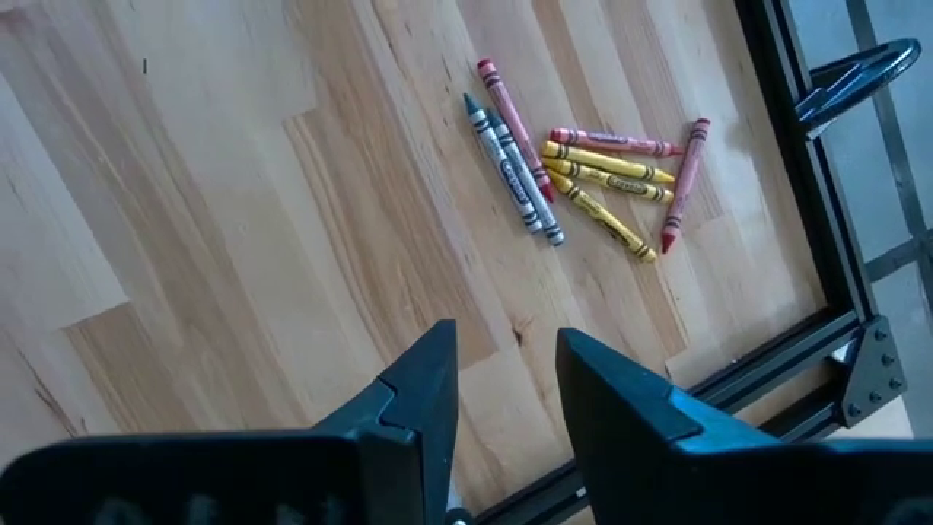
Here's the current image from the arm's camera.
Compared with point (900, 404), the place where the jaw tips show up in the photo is higher.
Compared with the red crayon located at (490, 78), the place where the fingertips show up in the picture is lower.
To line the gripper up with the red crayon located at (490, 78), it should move 0 cm left and 6 cm up.
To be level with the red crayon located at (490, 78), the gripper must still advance 20 cm.
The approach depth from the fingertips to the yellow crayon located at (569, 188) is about 19 cm.
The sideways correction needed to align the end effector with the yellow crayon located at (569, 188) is 5 cm right.
